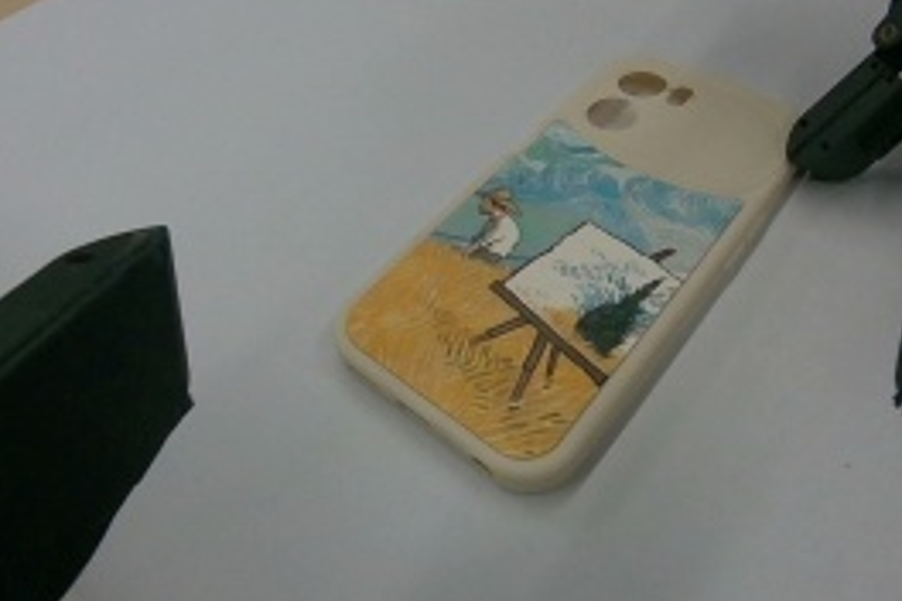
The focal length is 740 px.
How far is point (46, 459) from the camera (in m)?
0.066
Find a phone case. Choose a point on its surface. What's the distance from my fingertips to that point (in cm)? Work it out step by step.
Where the fingertips would meet: pixel (543, 247), depth ≈ 11.4 cm
Phone case: pixel (521, 326), depth ≈ 20.7 cm
Forward = object depth − fingertip depth = 20.7 − 11.4 = 9.3 cm
Right of the fingertips ≈ 0.2 cm
Down from the fingertips ≈ 2.8 cm
Distance = √(forward² + right² + down²) = √(9.3² + 0.2² + 2.8²) = 9.7 cm
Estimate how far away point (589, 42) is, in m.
0.324
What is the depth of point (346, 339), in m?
0.209
